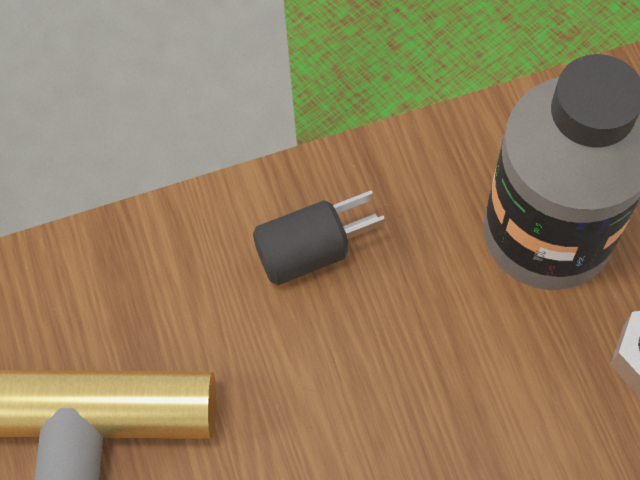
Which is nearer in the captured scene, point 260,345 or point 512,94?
point 260,345

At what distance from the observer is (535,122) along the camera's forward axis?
16.45 inches

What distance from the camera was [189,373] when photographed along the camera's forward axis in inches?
18.03

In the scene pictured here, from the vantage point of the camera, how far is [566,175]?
41.3cm

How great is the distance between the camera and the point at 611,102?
1.298 feet

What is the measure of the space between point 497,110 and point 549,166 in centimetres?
11.7

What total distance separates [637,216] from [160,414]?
22.2 centimetres

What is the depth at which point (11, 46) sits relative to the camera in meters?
0.74

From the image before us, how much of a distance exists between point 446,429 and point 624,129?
145 millimetres

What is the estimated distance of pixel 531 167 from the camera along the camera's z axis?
0.42 metres

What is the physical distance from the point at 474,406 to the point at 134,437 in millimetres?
137

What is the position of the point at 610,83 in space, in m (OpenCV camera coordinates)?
(0.100, -0.054, 0.399)

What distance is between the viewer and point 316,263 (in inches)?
18.99

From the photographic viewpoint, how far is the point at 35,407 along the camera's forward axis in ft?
1.47

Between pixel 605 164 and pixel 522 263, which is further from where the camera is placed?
pixel 522 263

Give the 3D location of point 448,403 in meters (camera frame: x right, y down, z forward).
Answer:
(0.052, 0.067, 0.472)

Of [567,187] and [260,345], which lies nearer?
[567,187]
